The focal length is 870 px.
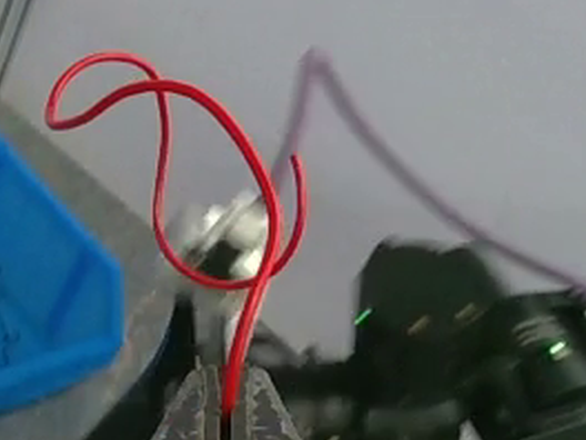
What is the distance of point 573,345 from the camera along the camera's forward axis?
0.435 metres

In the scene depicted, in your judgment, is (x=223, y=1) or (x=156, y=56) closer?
(x=223, y=1)

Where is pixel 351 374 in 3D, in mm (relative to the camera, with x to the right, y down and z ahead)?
(27, 72, 403)

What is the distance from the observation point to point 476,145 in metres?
0.858

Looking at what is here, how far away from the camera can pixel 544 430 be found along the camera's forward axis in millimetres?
412

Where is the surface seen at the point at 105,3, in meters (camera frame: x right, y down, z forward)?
(-0.217, -0.249, 1.010)

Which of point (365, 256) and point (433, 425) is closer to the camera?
point (433, 425)

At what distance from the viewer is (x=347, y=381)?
0.410 metres

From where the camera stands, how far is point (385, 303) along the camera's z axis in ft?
1.228

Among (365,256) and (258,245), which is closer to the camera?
(258,245)

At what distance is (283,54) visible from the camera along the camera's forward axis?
0.926m

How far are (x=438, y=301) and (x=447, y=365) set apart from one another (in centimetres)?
3.0

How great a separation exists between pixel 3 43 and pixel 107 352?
522 mm

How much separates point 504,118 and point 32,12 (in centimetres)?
58.3

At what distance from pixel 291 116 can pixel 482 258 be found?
56.2 cm

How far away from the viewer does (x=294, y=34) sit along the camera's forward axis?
91.6 centimetres

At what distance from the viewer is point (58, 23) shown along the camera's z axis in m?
1.046
